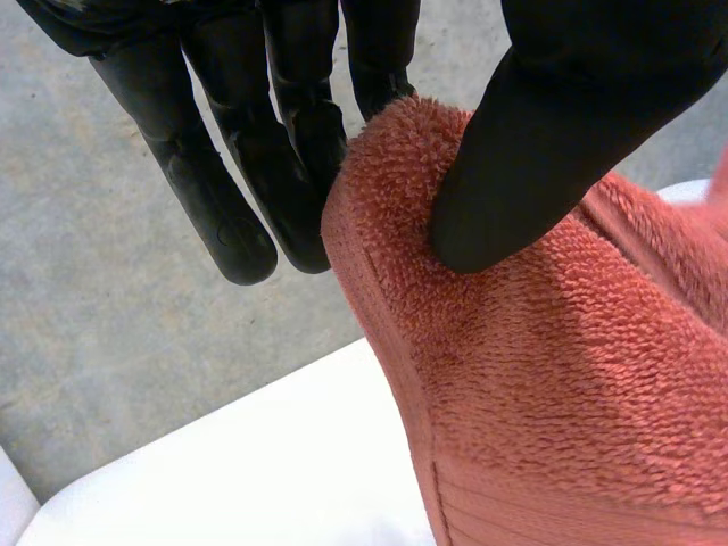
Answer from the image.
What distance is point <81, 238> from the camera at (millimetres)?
Estimated at 591 millimetres.

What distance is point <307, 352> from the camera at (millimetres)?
Estimated at 703 millimetres.

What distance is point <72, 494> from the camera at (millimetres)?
Estimated at 582 millimetres.

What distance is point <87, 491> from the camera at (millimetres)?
Estimated at 572 millimetres.

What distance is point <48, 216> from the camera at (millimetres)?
Estimated at 577 millimetres.

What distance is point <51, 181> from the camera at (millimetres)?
Estimated at 574 millimetres.

